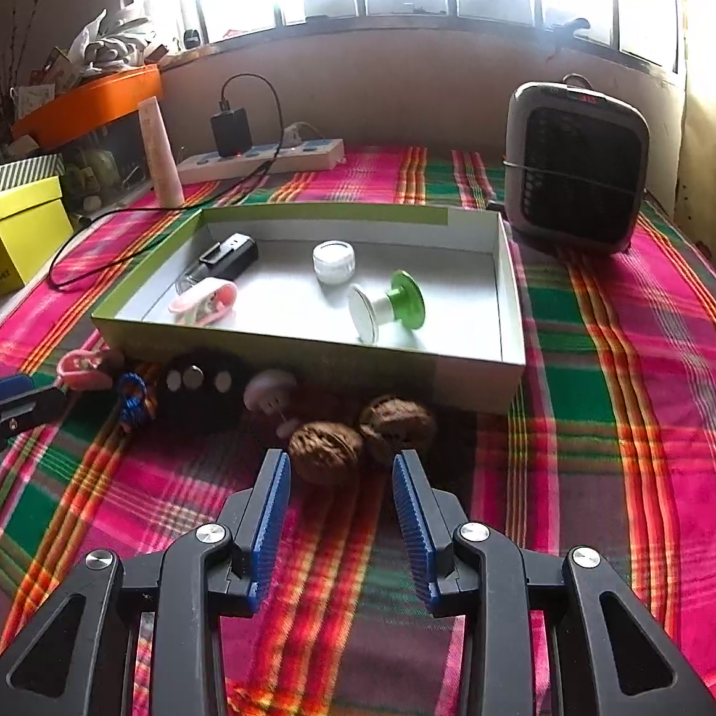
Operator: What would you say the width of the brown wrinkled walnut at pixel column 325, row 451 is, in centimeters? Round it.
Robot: 3 centimeters
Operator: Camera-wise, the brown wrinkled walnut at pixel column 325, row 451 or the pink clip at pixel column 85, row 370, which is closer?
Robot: the brown wrinkled walnut
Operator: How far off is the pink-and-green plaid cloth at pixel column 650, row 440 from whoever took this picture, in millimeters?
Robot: 141 millimeters
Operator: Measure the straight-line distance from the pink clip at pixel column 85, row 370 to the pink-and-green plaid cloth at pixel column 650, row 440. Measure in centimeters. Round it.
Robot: 32 centimeters
